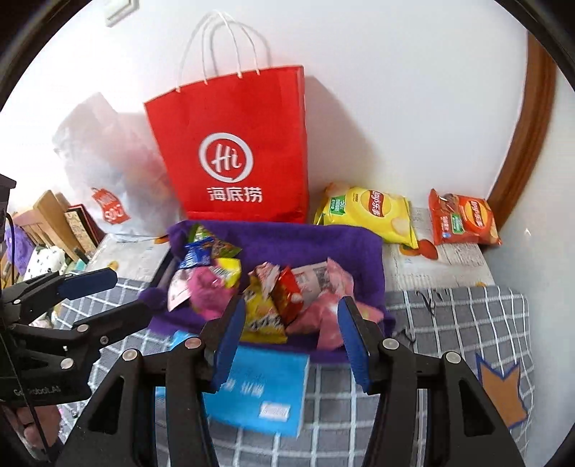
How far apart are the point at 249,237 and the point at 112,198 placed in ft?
0.940

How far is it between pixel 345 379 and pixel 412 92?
43.8 centimetres

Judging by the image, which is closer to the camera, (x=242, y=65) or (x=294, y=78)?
(x=294, y=78)

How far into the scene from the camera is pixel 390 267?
0.335 m

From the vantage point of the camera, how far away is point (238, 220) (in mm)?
380

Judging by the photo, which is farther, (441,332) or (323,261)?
(323,261)

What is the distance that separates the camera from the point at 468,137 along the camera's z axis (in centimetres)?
29.2

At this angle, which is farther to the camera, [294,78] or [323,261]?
[323,261]

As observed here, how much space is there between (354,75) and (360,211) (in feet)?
0.769

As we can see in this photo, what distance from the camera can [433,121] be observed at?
29.4 cm

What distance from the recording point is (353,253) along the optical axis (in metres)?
0.329

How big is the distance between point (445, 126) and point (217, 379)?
47.0 centimetres

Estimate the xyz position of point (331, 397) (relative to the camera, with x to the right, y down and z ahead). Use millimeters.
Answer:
(47, 178, 210)

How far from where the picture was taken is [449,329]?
0.243 m

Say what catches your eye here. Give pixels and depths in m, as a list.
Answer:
- yellow chips bag (373,212): 0.371 m
- red paper bag (240,150): 0.282 m
- white plastic bag (107,169): 0.259 m
- red chips bag (463,219): 0.350 m
- light blue packet (263,389): 0.174 m
- grey checked cover (467,323): 0.243 m

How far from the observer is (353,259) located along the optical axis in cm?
32.5

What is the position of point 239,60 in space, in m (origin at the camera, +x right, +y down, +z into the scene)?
(-0.083, -0.293, 0.253)

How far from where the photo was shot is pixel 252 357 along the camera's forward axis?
0.646ft
